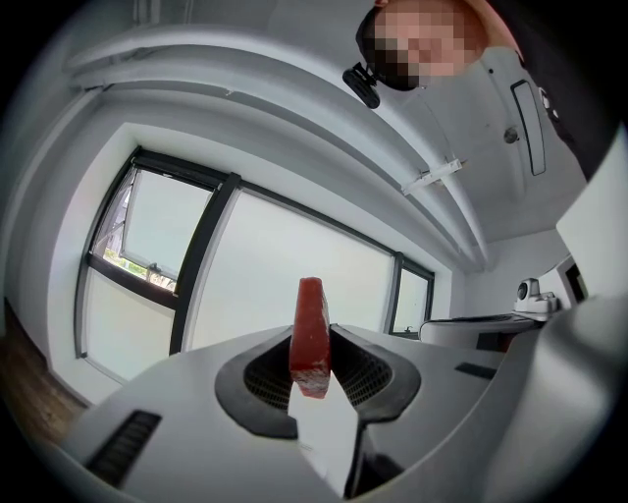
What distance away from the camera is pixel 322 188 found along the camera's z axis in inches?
32.17

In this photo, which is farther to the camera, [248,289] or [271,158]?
[248,289]

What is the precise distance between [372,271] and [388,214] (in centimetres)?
55.1

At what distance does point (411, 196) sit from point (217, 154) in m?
1.325

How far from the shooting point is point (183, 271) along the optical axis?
2.182 feet

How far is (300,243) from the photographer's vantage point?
1064mm

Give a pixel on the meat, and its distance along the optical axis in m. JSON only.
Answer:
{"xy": [310, 338], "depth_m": 0.066}

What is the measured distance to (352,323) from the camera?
3.838 ft

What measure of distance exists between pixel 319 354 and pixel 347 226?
46.82 inches

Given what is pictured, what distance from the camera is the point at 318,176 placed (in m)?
0.802

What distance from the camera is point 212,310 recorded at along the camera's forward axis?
0.768 m

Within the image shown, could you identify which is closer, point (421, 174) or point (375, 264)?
point (421, 174)

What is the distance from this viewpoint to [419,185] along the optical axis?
781mm

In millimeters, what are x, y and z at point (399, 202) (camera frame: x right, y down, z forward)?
(681, -399, 1057)

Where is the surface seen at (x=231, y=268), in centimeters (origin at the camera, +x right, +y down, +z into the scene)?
(-52.1, 10.0, 84.9)

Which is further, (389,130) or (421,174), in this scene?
(421,174)

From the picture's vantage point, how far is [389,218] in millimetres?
1019

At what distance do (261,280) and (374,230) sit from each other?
3.024 ft
